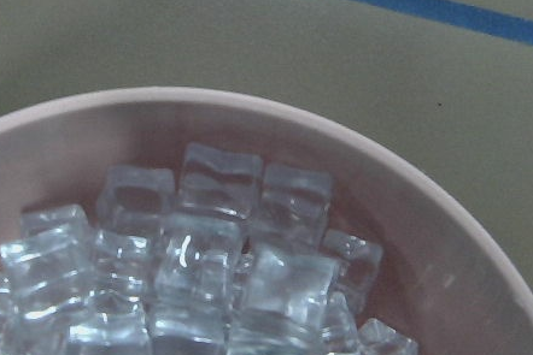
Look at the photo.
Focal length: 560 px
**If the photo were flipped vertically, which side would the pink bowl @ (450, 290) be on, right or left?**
right

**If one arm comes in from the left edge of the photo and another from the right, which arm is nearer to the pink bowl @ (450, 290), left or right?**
right

